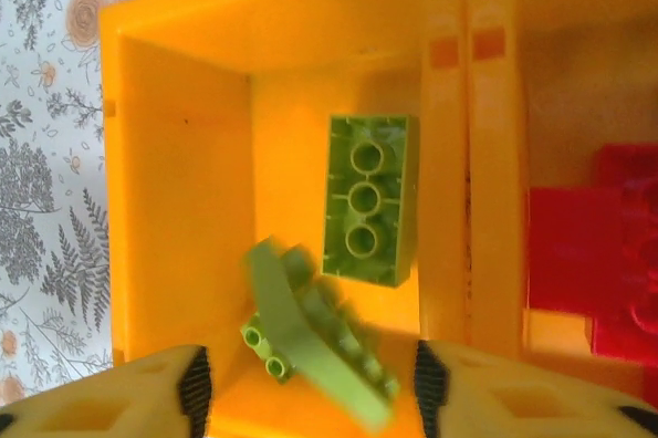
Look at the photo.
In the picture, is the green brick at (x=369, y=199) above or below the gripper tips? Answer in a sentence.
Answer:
In the picture, the green brick at (x=369, y=199) is above the gripper tips.
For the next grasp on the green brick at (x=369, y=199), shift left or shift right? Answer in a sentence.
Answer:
With the gripper as reference, the green brick at (x=369, y=199) sits to the right.
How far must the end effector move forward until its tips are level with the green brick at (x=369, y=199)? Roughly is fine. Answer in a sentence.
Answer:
Moving straight along its axis, the tool tip reaches the level of the green brick at (x=369, y=199) after 0.08 metres.
